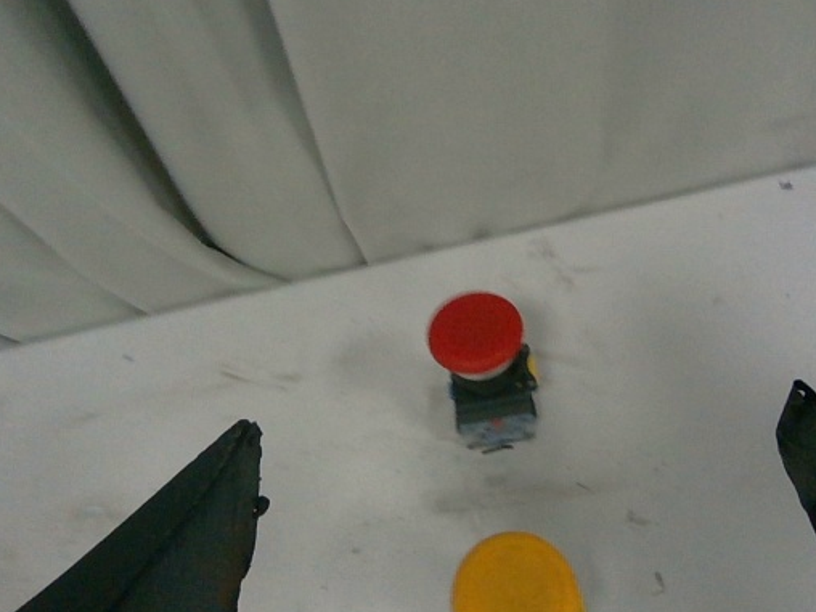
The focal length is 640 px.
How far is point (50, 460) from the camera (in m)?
0.34
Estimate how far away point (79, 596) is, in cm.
6.6
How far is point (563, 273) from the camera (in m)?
0.35
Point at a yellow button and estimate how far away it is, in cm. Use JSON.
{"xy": [518, 590], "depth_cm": 18.7}
